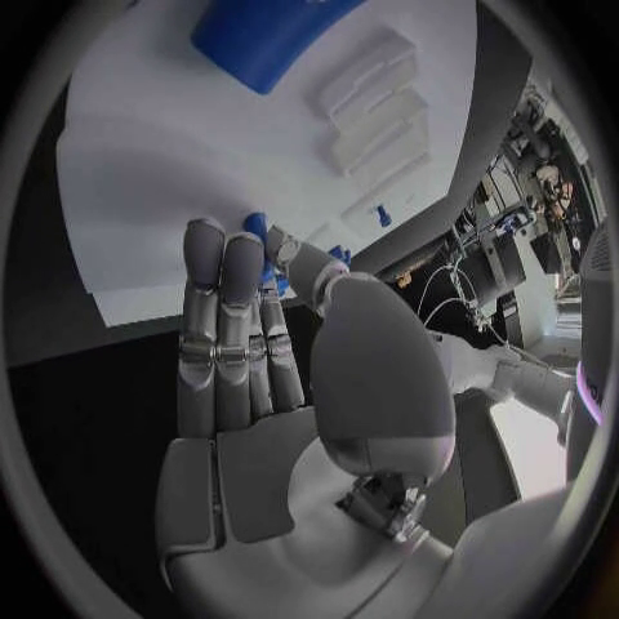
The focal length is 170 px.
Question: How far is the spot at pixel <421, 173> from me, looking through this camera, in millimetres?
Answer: 143 mm or so.

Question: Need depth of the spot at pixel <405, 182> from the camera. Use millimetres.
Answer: That's 151 mm.

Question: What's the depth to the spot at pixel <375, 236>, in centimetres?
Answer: It's roughly 28.6 cm from the lens.

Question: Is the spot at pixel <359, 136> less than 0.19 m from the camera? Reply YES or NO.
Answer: YES

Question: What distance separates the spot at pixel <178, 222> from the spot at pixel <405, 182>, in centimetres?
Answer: approx 21.3 cm

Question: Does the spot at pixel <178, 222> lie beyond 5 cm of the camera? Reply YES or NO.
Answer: YES

